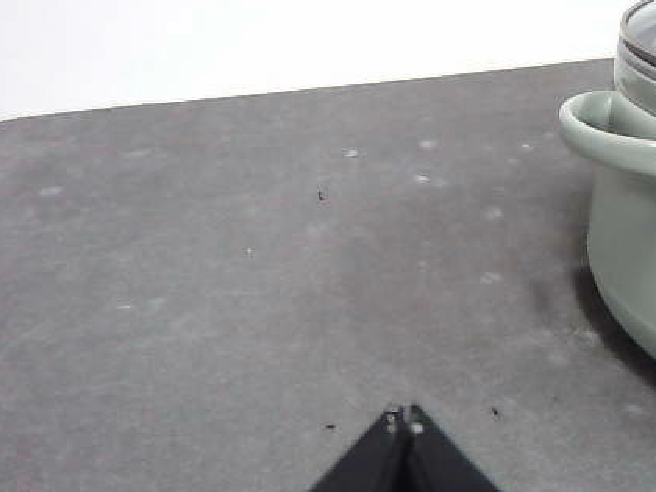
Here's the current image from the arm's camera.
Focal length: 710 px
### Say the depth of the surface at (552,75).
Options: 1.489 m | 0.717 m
0.717 m

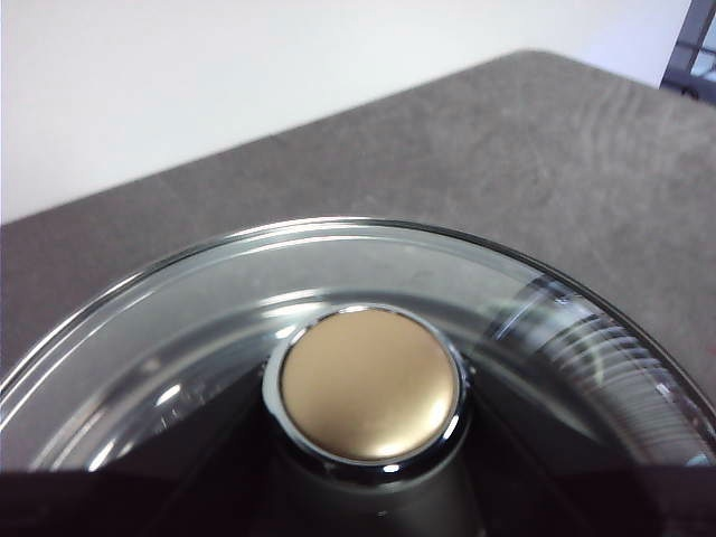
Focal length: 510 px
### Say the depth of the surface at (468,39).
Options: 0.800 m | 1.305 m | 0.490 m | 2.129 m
0.800 m

